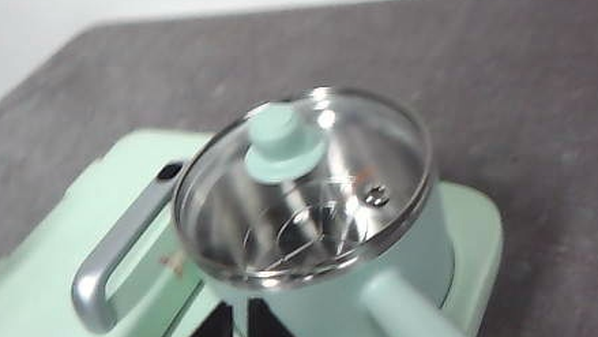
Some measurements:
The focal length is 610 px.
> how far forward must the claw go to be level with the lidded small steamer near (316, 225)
0.215 m.
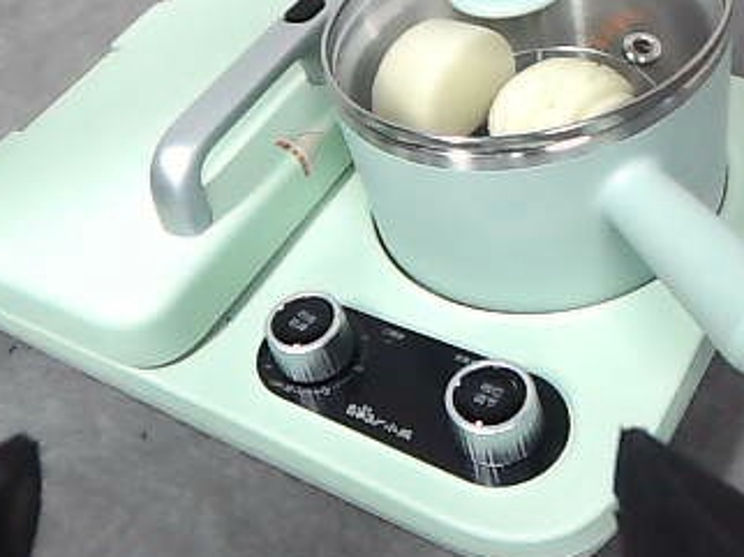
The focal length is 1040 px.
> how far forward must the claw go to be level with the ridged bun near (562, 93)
0.287 m.
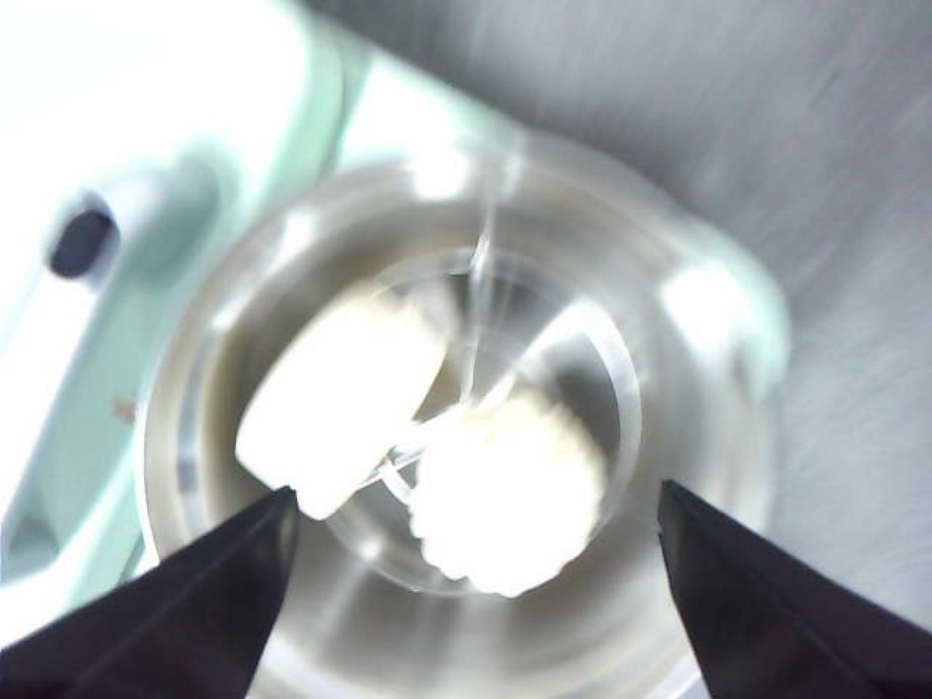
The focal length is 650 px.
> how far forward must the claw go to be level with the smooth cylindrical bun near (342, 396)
0.050 m.
